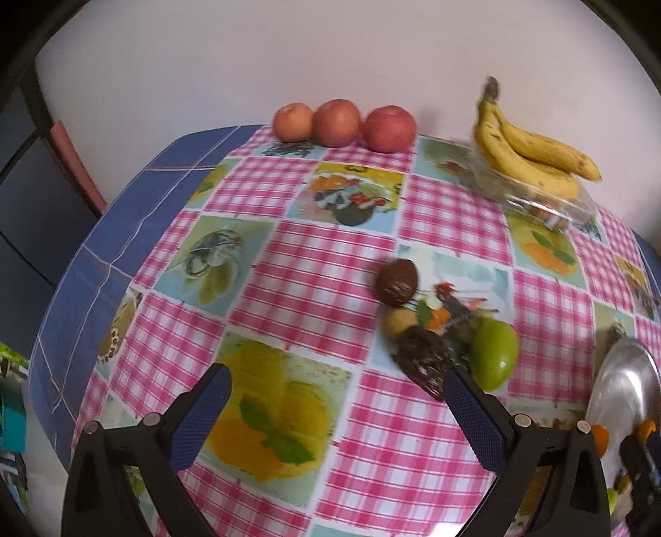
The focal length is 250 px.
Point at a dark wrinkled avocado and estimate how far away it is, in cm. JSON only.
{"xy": [425, 364], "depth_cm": 15.4}
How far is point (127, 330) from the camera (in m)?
0.215
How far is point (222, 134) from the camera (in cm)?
42.8
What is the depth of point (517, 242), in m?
0.222
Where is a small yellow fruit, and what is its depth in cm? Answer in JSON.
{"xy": [398, 322], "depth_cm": 18.0}
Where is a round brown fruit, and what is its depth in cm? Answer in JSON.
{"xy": [396, 283], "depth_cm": 18.7}
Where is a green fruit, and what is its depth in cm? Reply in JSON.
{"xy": [493, 355], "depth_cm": 14.9}
